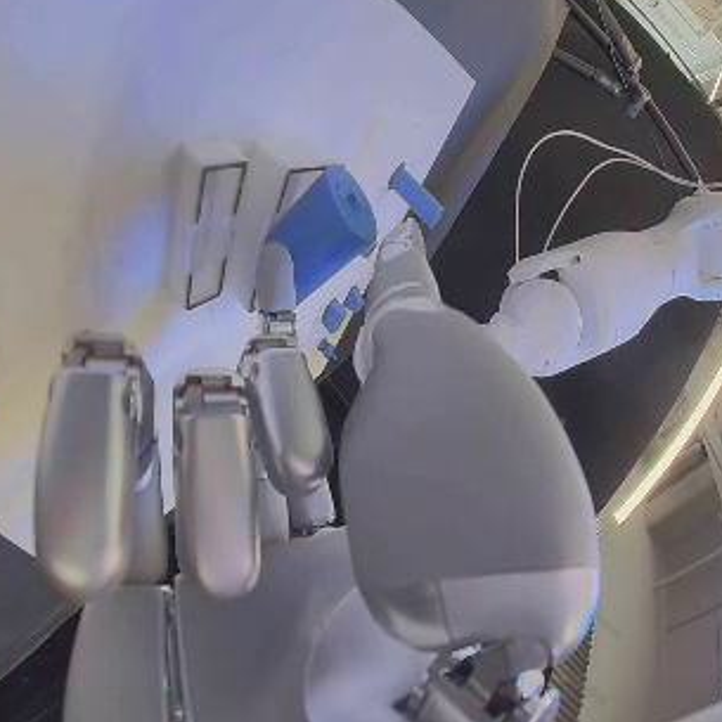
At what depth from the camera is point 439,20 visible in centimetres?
14.7

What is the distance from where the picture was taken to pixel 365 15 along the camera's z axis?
0.11 m

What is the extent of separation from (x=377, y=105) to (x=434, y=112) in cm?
9.3

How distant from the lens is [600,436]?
87.8 centimetres

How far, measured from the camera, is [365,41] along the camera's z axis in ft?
0.39

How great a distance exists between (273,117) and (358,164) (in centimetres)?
8.6

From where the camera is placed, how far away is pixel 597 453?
896 mm

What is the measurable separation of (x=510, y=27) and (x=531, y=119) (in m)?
0.42

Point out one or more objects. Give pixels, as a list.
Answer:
- blue block (320, 235)
- task board (91, 41)

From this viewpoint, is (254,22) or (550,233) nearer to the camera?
(254,22)

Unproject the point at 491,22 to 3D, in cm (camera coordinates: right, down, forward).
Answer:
(11.4, -22.4, 19.5)

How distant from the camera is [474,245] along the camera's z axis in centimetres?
71.5

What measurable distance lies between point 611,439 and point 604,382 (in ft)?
0.57

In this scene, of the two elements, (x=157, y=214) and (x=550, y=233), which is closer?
(x=157, y=214)

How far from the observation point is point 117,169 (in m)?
0.07

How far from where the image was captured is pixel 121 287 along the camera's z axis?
0.10m

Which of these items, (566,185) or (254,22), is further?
(566,185)

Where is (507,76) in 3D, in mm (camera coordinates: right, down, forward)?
(193, -287, 321)
